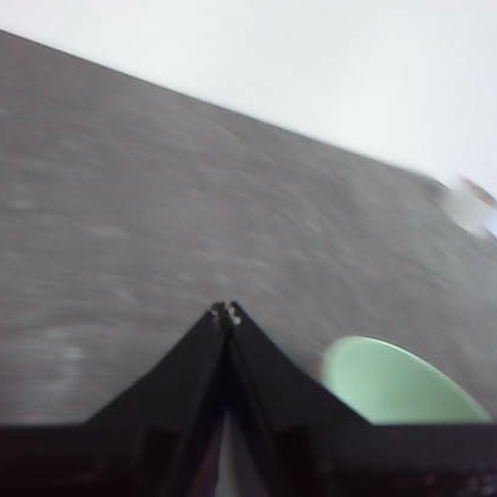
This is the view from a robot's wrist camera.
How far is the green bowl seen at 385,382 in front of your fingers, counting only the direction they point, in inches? 8.4 inches.
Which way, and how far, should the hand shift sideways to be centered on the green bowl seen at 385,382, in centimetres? Right: 11.7 centimetres.
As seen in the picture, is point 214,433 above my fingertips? No.
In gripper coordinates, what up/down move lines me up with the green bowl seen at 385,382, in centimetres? Down: 18.5 centimetres.
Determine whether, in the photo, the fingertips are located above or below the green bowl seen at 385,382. Above.
